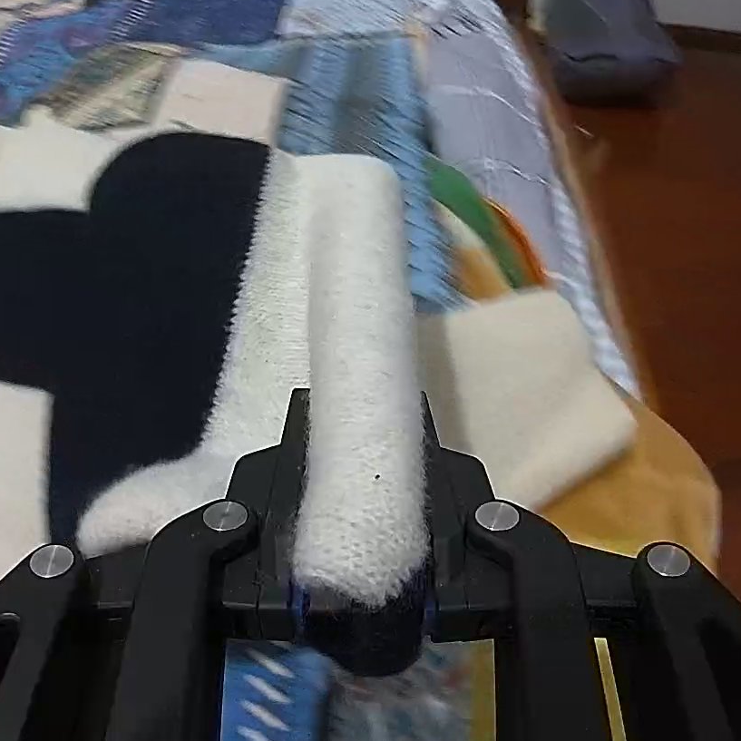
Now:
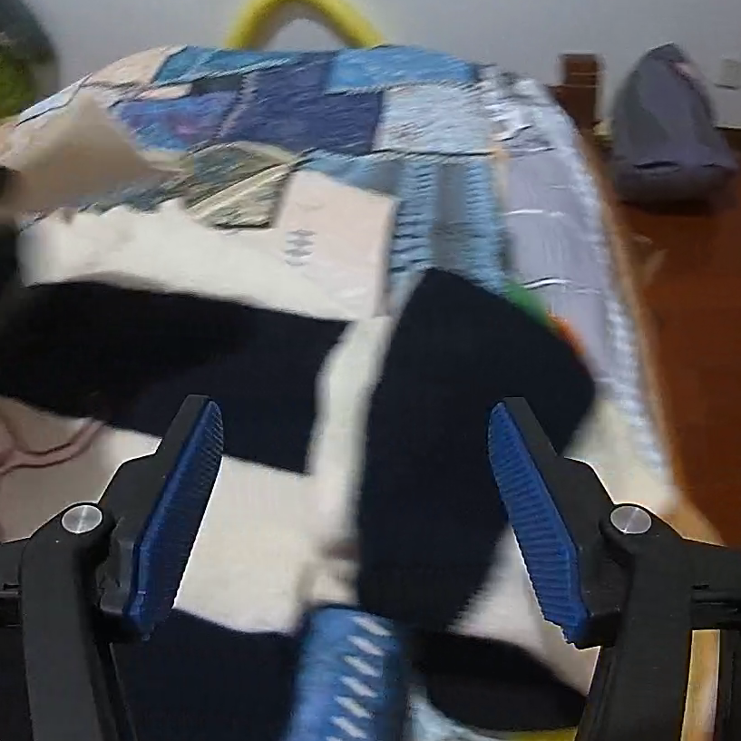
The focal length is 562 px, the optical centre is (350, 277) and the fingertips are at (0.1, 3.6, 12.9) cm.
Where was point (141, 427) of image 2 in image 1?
out of view
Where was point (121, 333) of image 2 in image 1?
out of view
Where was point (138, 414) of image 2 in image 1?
out of view
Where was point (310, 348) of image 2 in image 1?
[184, 254]
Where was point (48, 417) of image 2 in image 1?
out of view
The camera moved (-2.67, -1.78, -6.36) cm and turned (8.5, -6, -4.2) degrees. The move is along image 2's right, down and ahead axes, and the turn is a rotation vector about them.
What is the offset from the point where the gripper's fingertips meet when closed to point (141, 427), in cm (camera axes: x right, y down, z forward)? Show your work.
Match in image 1: out of view, so can't triangulate
Estimated depth ≈ 29.5 cm
Right of the camera ≈ -11.9 cm
Down from the camera ≈ 8.5 cm
From the fingertips = (right, down, depth) − fingertips = (-11.9, 8.5, 29.5) − (0.1, 3.6, 12.9) = (-12.0, 4.9, 16.6) cm
Between the fingers? no
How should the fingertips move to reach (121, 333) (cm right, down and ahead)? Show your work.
Match in image 1: out of view, so can't triangulate
Estimated depth ≈ 34.1 cm
Right of the camera ≈ -14.8 cm
Down from the camera ≈ 3.6 cm
From the fingertips = (right, down, depth) − fingertips = (-14.8, 3.6, 34.1) − (0.1, 3.6, 12.9) = (-14.9, 0.0, 21.2) cm
Between the fingers? no
